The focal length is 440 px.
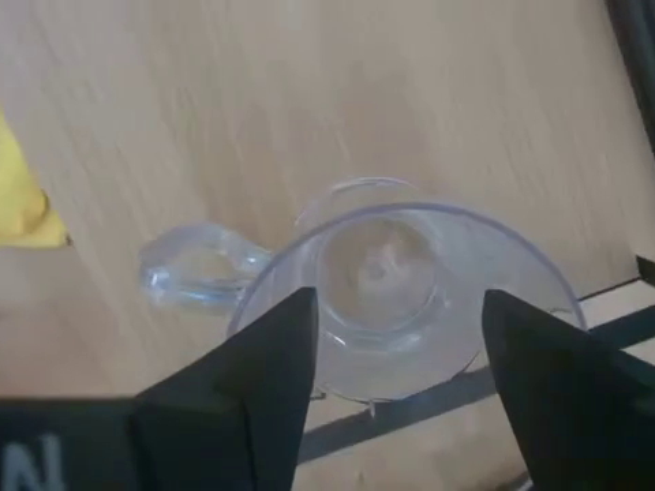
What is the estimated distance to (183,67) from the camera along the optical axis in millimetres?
152

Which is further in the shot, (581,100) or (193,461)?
(581,100)

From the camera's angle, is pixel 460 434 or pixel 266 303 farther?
pixel 460 434

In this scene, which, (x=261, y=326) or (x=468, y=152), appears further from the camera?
(x=468, y=152)

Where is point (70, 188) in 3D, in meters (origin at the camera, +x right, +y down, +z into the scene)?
(-0.091, -0.020, 0.162)

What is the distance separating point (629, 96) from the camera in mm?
283

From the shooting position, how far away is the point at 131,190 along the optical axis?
16.2 cm

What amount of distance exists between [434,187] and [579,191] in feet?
0.181

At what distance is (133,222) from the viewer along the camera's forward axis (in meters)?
0.165

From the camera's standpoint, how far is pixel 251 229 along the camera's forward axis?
0.540 ft

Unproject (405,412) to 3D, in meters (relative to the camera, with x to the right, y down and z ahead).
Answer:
(0.025, 0.054, 0.141)

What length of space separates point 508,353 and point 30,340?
0.371 meters

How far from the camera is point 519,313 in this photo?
88 millimetres

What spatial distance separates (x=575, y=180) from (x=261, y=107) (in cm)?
11.7

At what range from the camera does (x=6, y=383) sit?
0.355 m

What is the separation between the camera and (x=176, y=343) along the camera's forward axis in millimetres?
176

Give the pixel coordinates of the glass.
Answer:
(386, 295)

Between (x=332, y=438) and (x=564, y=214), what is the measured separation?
0.117 m
